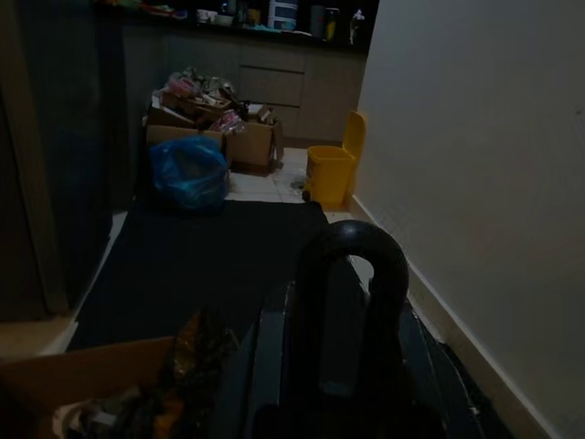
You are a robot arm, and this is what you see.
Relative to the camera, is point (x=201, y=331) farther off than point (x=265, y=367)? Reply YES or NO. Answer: YES
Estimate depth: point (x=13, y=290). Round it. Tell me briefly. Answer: Estimated at 87 centimetres.
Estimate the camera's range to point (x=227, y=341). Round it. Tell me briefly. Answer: Looks like 70 centimetres.
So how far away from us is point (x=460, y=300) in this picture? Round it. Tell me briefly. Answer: 105 centimetres.
